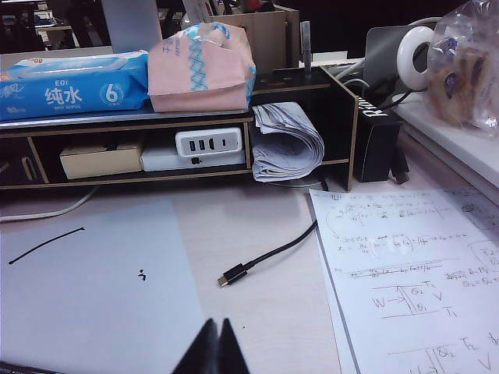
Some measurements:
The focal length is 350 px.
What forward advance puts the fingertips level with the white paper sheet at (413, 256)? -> 7.7 in
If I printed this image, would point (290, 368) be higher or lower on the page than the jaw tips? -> lower
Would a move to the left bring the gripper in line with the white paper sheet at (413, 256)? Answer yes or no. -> no
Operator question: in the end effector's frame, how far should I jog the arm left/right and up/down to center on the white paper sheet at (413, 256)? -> 6.2 in to the right, 6.1 in down
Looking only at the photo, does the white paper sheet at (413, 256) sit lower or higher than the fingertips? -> higher
